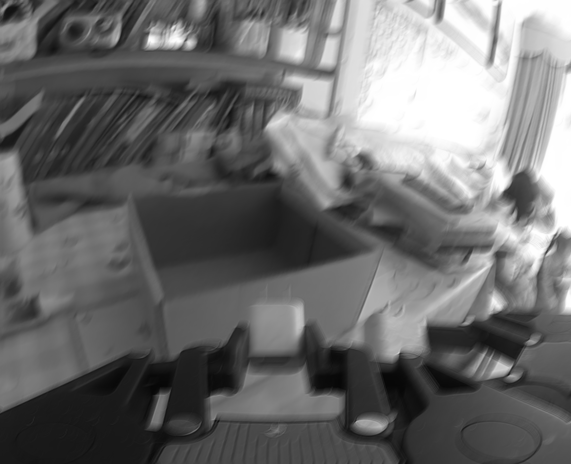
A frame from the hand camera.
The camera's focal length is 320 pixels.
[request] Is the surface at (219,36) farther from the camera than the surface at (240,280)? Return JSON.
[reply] {"result": true}
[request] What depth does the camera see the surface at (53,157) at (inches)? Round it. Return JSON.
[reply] {"result_in": 23}
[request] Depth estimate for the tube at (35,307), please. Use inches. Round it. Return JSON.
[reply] {"result_in": 11}
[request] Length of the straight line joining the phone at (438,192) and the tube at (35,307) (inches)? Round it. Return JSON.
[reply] {"result_in": 28}
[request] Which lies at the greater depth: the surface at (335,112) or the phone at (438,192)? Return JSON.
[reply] {"result": "surface at (335,112)"}
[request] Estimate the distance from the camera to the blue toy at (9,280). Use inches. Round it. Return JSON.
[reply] {"result_in": 11}
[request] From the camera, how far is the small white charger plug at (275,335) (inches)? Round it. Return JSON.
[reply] {"result_in": 5}
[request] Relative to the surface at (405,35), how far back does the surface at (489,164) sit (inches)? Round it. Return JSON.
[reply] {"result_in": 34}
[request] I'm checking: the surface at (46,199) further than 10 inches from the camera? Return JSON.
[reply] {"result": true}
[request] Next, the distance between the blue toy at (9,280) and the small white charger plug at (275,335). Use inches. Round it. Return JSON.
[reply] {"result_in": 15}
